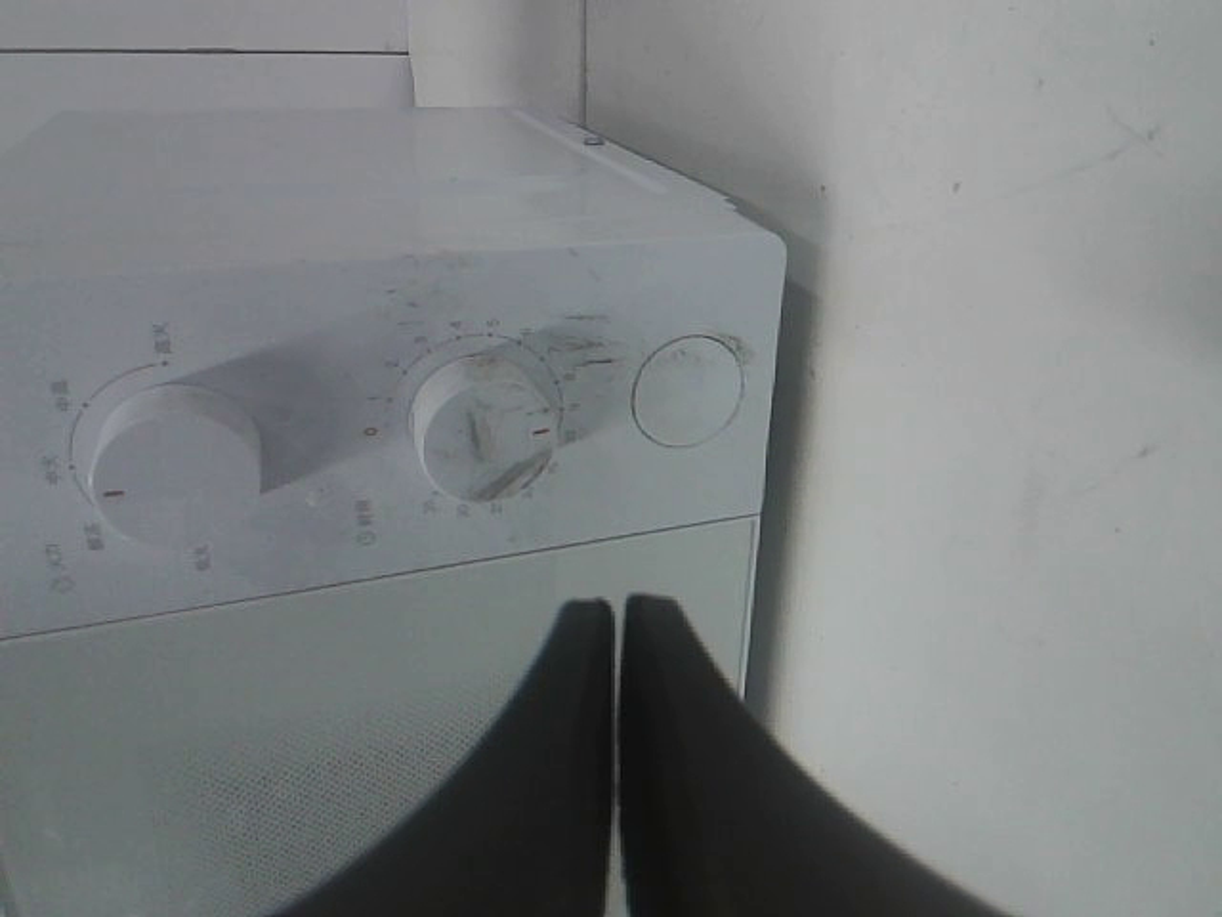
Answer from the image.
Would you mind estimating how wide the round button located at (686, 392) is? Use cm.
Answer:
I'd say 3.4 cm.
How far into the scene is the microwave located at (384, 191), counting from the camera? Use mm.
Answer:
About 306 mm from the camera.
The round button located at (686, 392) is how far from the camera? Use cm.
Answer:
Close to 28.0 cm.
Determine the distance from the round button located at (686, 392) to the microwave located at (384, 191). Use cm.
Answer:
My estimate is 11.8 cm.
